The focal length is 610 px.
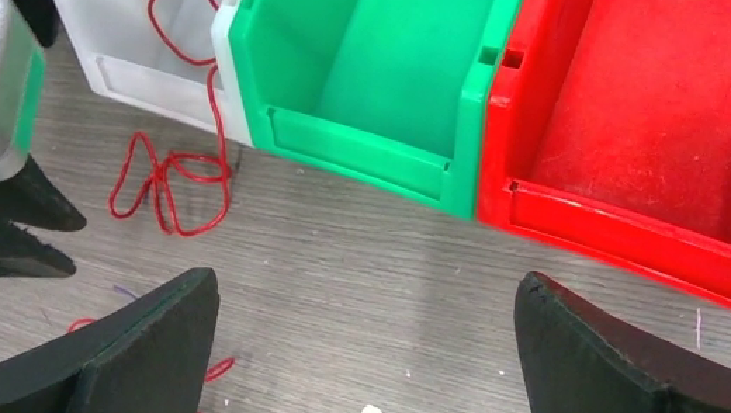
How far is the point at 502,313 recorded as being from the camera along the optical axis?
283 millimetres

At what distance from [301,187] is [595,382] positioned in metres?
0.252

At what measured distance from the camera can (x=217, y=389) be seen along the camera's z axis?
33.2cm

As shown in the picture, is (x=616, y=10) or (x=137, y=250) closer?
(x=616, y=10)

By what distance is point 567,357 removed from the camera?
0.359ft

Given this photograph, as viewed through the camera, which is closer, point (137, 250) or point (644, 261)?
point (644, 261)

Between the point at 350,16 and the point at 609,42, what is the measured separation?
135 mm

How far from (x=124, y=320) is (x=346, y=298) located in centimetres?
21.0

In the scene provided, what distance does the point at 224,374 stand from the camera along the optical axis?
33.2cm

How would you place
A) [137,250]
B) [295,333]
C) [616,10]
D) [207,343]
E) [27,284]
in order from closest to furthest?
[207,343] → [616,10] → [295,333] → [137,250] → [27,284]

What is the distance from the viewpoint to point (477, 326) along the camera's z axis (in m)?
0.287

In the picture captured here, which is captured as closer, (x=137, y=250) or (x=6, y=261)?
(x=6, y=261)

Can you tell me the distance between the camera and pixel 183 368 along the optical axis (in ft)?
0.410

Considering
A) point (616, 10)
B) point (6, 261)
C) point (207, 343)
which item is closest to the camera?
point (207, 343)

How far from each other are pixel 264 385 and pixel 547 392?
0.744ft

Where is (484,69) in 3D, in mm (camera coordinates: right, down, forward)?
(44, -51, 224)

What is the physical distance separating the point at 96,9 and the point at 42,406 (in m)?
0.312

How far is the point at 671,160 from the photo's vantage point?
26.6 centimetres

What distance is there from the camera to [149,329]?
0.348 ft

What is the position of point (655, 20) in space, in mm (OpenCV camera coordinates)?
(134, -86, 278)

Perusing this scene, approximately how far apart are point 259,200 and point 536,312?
23.4cm

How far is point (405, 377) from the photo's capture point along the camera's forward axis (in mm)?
295

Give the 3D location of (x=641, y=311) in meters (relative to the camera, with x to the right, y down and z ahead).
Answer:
(0.120, 0.046, 0.262)
